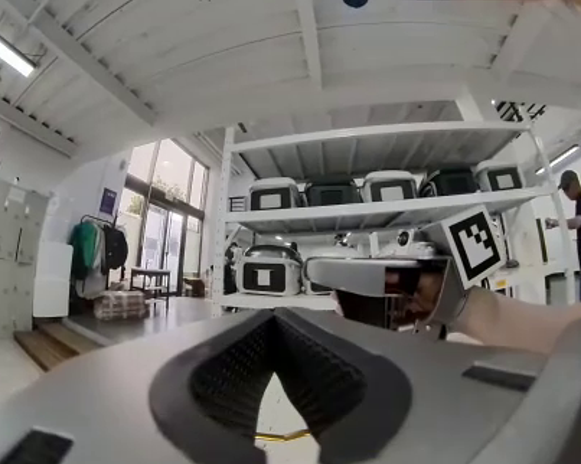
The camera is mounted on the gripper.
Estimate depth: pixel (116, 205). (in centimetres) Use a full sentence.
Pixel (116, 205) has a depth from the camera of 298.7 cm.
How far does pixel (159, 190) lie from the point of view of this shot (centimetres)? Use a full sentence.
From where the picture was taken, pixel (159, 190) is about 391.4 cm away.
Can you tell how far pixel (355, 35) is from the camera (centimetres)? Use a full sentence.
Seen from the camera, pixel (355, 35) lies at a depth of 132.0 cm.
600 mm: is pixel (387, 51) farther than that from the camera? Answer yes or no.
Yes.
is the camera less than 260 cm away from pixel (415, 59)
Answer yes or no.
Yes.
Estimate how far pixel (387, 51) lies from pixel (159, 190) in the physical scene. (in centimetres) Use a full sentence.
The actual distance between pixel (159, 190) and pixel (387, 51) is close to 439.3 cm.
